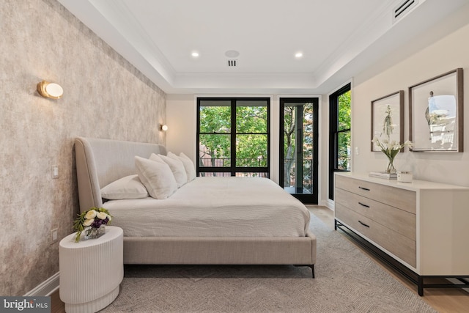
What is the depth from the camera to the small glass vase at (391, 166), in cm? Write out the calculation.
Edges: (392, 158), (392, 174)
True size across the view ≈ 17.0 cm
Size in the image = 174 - 158 = 16 px
Focal length ≈ 220 px
Depth = focal length · true size / size in the image = 220 · 17.0 / 16 = 233.8 cm
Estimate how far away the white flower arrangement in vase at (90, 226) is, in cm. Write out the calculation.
Edges: (74, 221), (110, 221)
True size across the view ≈ 27.5 cm
Size in the image = 110 - 74 = 36 px
Depth = focal length · true size / size in the image = 220 · 27.5 / 36 = 168.1 cm
